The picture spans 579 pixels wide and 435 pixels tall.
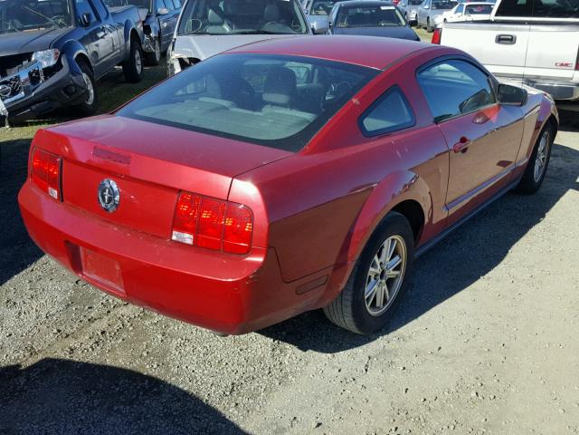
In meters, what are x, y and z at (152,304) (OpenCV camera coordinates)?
(-0.62, 0.39, 2.69)

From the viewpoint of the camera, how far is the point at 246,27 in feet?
25.0

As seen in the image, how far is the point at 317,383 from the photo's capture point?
9.68 feet

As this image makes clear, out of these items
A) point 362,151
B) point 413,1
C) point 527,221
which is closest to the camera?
point 362,151

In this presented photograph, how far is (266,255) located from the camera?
8.02 ft

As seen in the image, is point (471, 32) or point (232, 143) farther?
point (471, 32)

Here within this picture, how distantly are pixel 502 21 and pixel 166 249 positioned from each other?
7.44m

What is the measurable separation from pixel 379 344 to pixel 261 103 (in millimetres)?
1469

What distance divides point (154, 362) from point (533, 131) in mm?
3717

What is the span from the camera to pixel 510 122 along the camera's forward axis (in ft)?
14.9

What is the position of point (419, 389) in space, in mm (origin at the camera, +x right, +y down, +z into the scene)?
(637, 841, 2920)

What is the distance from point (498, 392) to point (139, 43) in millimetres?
10193

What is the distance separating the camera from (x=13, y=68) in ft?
23.8

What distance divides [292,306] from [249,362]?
0.58 metres

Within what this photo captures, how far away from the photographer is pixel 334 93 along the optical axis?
3.17 metres

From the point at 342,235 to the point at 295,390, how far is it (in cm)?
79

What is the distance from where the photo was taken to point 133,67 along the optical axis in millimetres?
10797

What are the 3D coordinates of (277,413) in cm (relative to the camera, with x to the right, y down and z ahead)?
(-6, 90, 273)

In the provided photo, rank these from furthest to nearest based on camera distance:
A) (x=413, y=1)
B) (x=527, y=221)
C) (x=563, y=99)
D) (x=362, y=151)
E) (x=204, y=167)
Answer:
(x=413, y=1)
(x=563, y=99)
(x=527, y=221)
(x=362, y=151)
(x=204, y=167)

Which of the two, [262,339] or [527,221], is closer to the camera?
[262,339]

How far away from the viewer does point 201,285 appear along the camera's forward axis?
2.48 meters

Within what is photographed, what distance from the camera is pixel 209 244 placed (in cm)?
249

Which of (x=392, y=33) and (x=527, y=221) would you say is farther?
(x=392, y=33)
